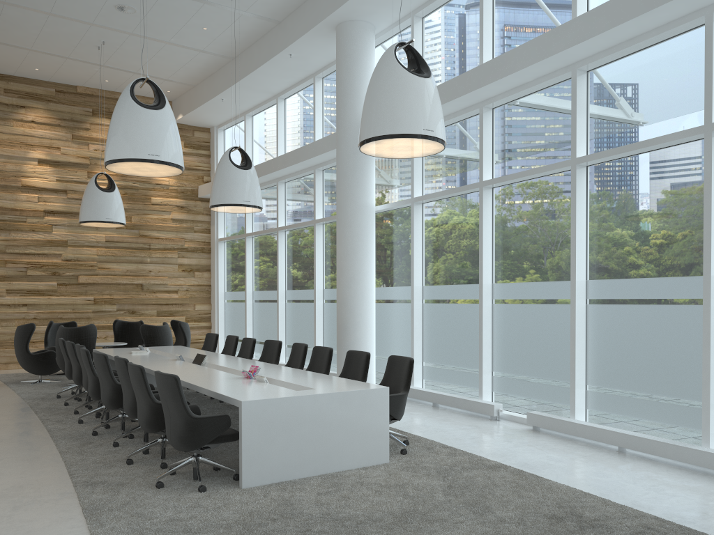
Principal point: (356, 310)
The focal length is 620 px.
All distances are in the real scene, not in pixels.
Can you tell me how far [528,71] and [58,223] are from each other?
11.6 m

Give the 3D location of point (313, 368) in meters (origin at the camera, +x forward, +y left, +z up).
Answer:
(8.02, 0.57, -0.75)

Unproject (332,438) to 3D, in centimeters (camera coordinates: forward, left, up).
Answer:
(558, 22, -116)

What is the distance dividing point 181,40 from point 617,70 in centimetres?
874

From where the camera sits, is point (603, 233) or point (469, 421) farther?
point (469, 421)

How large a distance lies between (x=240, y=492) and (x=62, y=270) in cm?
1158

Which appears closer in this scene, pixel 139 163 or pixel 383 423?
pixel 383 423

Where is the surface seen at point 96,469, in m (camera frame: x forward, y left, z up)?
(5.70, 2.40, -1.47)

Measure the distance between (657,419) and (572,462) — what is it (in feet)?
3.86

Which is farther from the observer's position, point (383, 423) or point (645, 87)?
point (645, 87)

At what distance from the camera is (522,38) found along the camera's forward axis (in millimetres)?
8022

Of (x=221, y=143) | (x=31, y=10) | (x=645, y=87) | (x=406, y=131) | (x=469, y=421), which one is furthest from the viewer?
(x=221, y=143)

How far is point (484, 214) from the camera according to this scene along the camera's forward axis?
848cm

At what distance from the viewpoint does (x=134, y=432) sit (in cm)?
727

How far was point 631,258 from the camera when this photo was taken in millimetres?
6651

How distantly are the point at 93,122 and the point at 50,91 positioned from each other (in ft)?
3.59

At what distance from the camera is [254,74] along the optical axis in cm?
1250

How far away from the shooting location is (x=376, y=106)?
19.3ft

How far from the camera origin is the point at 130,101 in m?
6.85

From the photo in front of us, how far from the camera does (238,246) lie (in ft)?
51.6

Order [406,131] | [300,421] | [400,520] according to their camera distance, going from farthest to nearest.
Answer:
[406,131], [300,421], [400,520]

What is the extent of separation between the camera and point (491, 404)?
8.06 m

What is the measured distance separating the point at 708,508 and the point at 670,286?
7.95 ft
